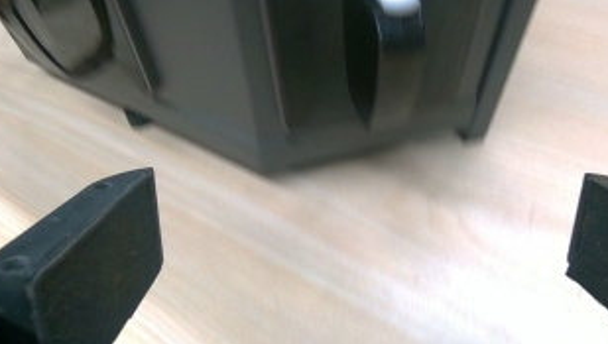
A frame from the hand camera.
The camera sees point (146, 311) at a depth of 193 mm.
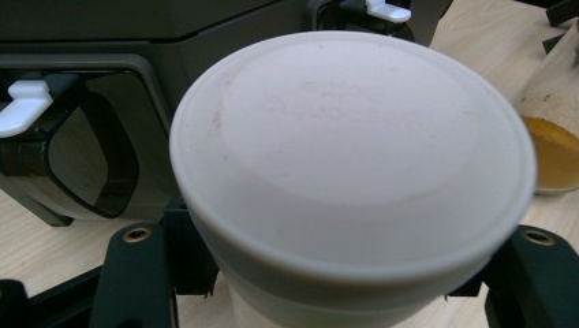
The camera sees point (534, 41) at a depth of 371 mm.
